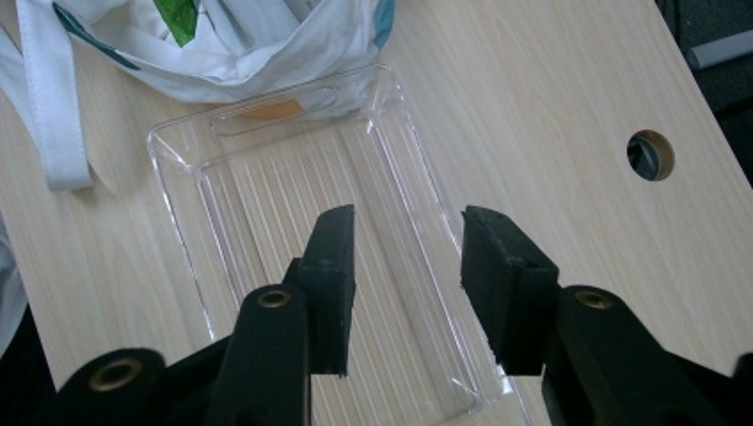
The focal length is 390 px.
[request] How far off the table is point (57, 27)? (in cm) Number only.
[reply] 7.7
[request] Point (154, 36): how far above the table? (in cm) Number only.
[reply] 2.5
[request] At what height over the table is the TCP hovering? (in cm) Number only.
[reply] 19.7
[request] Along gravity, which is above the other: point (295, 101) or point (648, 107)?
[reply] point (295, 101)
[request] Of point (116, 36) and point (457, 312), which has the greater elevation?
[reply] point (116, 36)
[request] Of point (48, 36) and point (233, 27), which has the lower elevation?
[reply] point (233, 27)
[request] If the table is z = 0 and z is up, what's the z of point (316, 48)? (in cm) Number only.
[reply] 9.3
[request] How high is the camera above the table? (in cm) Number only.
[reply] 30.7
